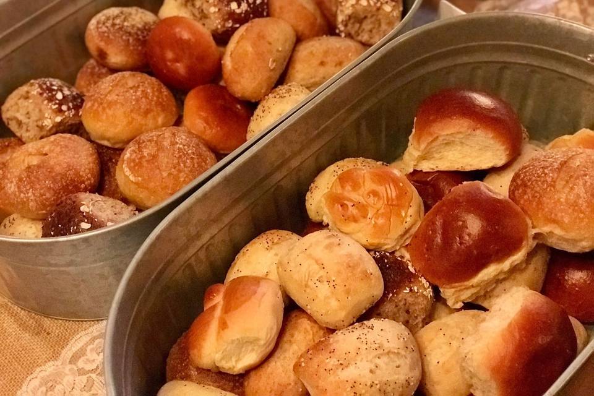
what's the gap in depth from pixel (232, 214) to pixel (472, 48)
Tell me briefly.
Around 81 millimetres, I think.
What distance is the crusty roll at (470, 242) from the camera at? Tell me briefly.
Approximately 460 millimetres.
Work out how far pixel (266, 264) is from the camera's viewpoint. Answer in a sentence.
I'd say 487 millimetres.
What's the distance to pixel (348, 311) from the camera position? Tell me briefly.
Close to 450 millimetres.
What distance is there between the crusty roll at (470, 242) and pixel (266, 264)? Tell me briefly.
Around 115 millimetres.
